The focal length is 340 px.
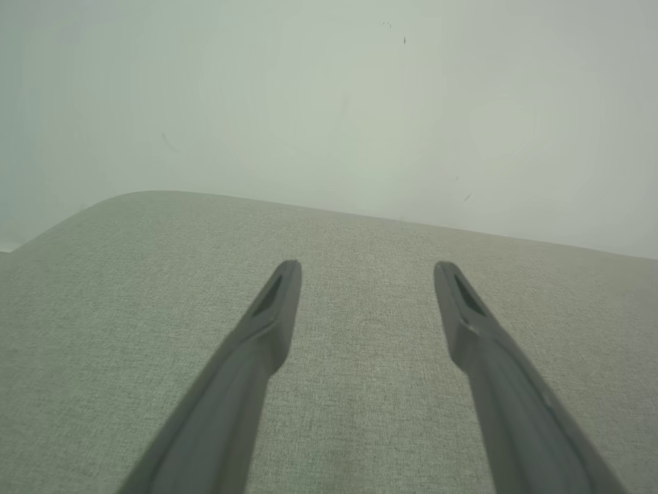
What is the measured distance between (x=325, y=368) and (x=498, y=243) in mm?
339

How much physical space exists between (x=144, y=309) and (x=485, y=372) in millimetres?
274

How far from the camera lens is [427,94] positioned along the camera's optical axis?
0.584 metres

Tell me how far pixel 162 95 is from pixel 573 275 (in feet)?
2.315

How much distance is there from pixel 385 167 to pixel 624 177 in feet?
1.596

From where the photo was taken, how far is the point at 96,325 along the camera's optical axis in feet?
0.840

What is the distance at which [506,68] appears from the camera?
1.823 ft

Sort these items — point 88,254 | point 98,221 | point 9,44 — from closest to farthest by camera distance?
point 88,254 < point 98,221 < point 9,44

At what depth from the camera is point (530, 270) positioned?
0.383 metres

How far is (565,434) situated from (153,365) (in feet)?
0.797

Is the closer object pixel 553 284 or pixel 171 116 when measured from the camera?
pixel 553 284

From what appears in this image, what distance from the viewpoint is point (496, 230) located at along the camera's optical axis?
68.8cm

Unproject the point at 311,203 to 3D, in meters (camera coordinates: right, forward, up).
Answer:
(-0.033, 0.688, 0.089)

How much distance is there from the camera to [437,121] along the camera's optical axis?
0.602 metres

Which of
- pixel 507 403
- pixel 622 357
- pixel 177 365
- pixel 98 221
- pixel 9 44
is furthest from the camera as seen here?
pixel 9 44

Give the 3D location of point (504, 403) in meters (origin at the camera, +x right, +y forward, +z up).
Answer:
(0.035, 0.062, -0.031)

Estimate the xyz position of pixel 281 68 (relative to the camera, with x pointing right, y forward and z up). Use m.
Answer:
(-0.079, 0.583, 0.304)

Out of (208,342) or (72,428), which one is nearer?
(72,428)

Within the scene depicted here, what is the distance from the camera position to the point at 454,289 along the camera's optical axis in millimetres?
90

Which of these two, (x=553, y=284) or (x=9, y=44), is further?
(x=9, y=44)

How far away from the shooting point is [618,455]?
7.66 inches

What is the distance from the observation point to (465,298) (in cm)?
8.8

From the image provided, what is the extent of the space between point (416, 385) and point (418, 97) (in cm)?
51.9
